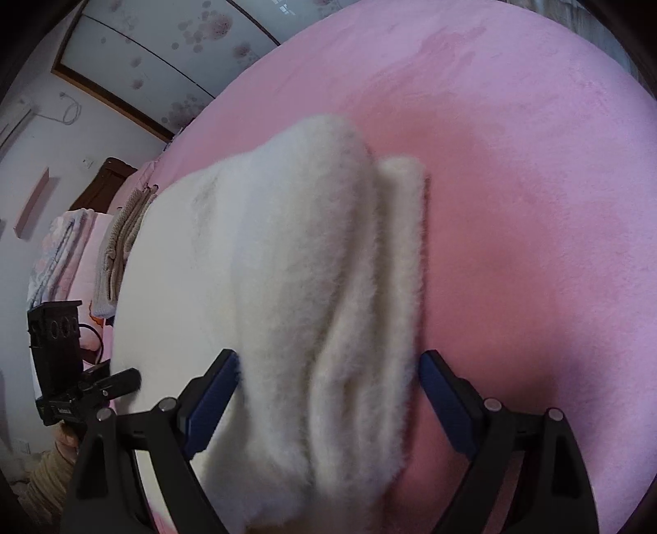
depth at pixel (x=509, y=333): 77 mm
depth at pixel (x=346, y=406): 84 mm
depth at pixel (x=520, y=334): 74 mm
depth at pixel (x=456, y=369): 85 mm
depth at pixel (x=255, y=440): 84 mm
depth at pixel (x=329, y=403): 80 mm
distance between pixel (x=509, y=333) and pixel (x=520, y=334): 5 mm
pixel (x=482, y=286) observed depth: 89 mm
